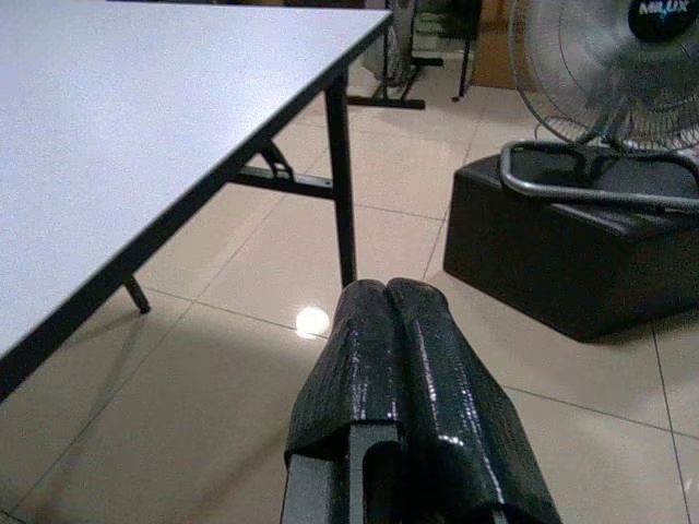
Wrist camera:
- farther from camera (the point at (x=347, y=165) vs the point at (x=673, y=390)): the point at (x=673, y=390)
- the point at (x=43, y=230) z-depth: 21.9 centimeters
- depth at the point at (x=80, y=450): 82.6 centimeters
- measured depth of the point at (x=649, y=450): 81.8 centimeters
